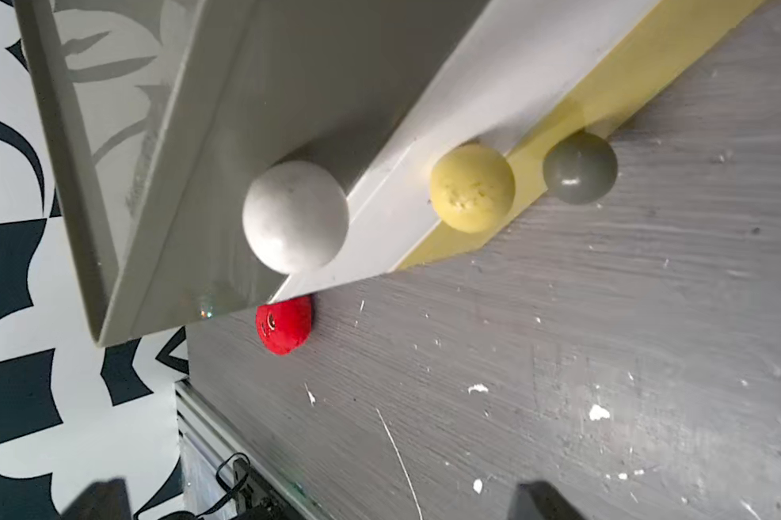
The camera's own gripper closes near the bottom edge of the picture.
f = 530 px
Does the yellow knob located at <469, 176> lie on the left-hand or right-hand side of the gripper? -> Right.
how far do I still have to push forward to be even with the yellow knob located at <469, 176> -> ~10.0 centimetres.
